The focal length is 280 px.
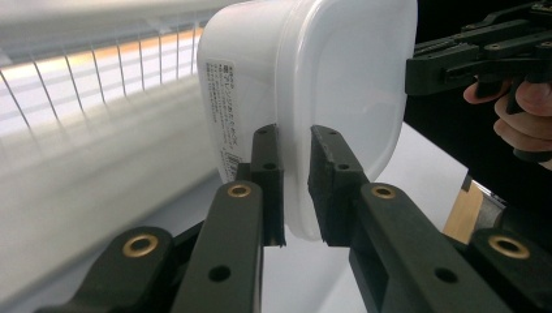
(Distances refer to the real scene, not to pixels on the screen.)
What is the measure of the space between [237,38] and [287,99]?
4.9 centimetres

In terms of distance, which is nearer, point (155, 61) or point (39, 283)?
point (39, 283)

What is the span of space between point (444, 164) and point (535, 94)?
1.070 feet

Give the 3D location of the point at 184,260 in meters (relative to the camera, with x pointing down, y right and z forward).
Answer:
(0.026, -0.023, 0.070)

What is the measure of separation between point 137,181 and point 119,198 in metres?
0.024

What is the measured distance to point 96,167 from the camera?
0.280 metres

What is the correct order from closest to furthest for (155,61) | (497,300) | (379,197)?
(497,300)
(379,197)
(155,61)

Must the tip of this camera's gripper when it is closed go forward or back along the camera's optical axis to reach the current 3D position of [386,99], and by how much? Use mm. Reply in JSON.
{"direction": "forward", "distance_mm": 80}

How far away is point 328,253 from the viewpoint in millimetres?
310

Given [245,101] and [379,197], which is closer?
[379,197]

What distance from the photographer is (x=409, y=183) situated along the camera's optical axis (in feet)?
1.377

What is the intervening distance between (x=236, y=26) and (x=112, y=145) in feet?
0.753

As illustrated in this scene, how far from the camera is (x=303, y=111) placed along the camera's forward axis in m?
0.116

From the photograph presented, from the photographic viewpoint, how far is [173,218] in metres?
0.285

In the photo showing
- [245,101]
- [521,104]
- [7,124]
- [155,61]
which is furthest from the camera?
[155,61]

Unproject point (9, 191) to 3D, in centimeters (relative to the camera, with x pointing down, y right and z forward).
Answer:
(3.0, -23.2, 24.4)

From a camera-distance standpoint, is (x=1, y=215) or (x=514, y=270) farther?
(x=1, y=215)

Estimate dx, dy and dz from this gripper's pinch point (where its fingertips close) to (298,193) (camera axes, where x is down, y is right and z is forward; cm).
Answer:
(1.5, 0.1, 2.2)

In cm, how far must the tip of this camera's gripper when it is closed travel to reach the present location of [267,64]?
4.6

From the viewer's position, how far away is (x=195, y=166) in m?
0.315

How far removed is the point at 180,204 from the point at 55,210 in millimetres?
106

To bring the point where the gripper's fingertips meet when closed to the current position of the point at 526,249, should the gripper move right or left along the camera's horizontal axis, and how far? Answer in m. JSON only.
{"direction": "right", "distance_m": 0.043}

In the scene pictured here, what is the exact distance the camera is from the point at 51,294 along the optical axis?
0.720 feet

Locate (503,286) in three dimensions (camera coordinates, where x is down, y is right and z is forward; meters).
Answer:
(0.024, 0.043, 0.053)

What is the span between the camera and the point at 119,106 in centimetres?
33.8

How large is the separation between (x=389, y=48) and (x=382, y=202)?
0.443 feet

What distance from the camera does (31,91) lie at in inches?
12.93
